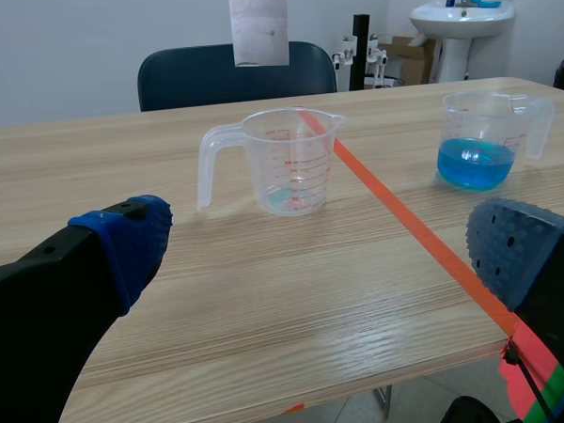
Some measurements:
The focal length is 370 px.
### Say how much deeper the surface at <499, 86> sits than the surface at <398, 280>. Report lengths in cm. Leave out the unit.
48.2

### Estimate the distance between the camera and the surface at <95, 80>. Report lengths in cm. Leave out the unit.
183.6

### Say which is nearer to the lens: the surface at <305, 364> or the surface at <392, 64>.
surface at <305, 364>

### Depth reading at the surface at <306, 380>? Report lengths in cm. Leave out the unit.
22.4

